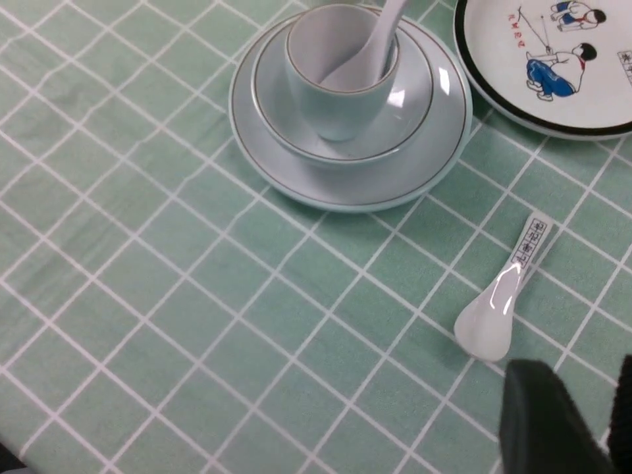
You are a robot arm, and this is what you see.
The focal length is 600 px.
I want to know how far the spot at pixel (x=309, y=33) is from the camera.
about 40.0 centimeters
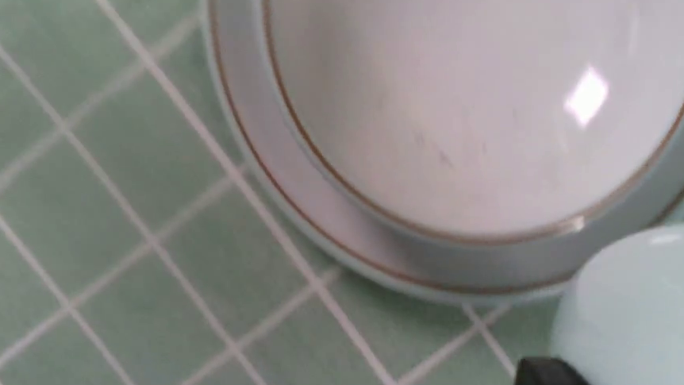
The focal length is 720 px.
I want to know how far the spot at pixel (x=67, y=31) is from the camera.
about 24.8 centimeters
